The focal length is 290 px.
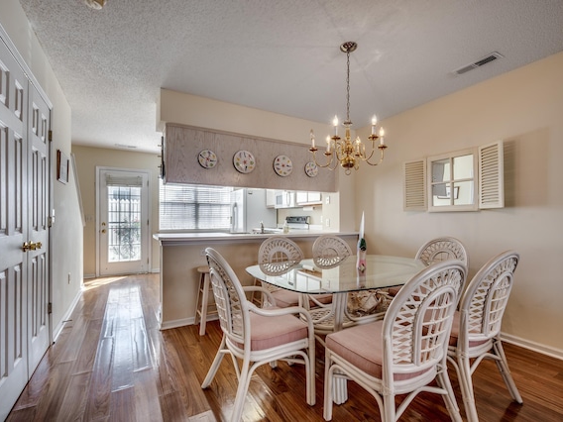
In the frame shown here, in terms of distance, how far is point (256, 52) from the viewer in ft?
8.04

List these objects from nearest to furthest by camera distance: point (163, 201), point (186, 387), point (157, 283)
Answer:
1. point (186, 387)
2. point (157, 283)
3. point (163, 201)

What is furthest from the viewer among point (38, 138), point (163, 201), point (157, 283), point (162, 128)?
point (163, 201)

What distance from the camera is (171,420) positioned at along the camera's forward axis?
165cm

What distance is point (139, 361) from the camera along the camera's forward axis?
7.70ft

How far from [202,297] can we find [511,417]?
2.70 m

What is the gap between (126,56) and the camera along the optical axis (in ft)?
8.32

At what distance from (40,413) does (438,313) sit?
92.6 inches

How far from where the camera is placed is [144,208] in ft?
19.8

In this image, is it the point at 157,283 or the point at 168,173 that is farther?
the point at 157,283

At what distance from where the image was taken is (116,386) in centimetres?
199

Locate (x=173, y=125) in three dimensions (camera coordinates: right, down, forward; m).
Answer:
(-1.22, -0.97, 3.26)

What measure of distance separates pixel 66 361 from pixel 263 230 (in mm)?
2903

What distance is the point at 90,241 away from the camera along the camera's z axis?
5.67 m

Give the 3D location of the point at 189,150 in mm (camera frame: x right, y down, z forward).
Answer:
(-1067, -711, 3350)

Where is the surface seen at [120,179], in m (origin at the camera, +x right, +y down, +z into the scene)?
(-3.29, -0.64, 5.91)

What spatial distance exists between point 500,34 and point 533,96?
0.80 metres

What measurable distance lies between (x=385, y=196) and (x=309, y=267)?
2150 mm

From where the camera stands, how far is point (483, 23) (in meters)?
2.03

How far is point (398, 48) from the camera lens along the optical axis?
7.65 ft

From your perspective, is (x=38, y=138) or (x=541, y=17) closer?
(x=541, y=17)

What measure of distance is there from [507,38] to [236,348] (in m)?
3.02

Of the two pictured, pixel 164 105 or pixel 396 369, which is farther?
pixel 164 105
